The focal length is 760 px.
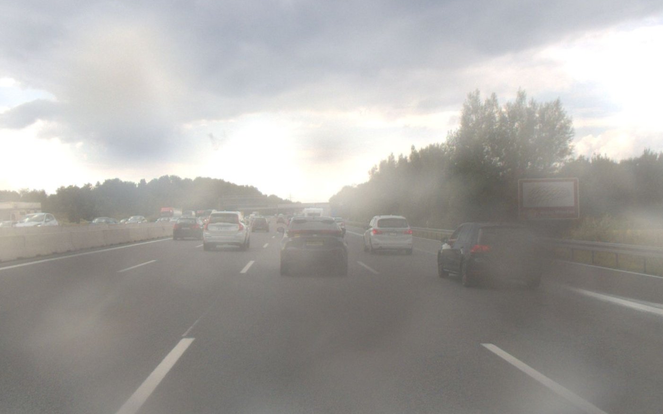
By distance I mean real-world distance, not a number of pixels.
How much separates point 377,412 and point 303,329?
165 inches

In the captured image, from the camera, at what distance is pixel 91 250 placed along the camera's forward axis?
32.4 m

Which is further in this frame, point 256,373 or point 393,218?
point 393,218

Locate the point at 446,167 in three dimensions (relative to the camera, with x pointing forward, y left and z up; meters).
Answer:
(54.44, -8.12, 2.70)

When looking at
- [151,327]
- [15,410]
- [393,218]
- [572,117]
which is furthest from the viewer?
[572,117]

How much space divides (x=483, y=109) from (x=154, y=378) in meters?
50.3

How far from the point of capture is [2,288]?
51.2 ft

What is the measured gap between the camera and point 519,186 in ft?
158

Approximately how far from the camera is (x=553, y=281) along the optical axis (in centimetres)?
1628

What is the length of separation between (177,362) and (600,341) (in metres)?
5.16

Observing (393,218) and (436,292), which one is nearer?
(436,292)

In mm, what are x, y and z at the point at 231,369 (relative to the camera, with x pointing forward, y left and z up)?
(7493, 985, -1534)

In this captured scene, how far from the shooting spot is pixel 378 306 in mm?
13071

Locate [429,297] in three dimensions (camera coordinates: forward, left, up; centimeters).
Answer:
(1445, -183, -163)

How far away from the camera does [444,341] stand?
9.47 m

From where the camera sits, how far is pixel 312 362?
26.0ft

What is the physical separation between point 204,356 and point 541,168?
48359 mm

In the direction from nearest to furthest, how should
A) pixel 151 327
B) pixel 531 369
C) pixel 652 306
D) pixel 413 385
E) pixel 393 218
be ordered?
pixel 413 385
pixel 531 369
pixel 151 327
pixel 652 306
pixel 393 218

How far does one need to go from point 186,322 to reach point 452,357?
4.05m

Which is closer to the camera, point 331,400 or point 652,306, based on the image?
point 331,400

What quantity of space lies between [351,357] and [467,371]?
1.29 m

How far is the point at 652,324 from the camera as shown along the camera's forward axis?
1119 centimetres

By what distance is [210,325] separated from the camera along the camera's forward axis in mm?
10453
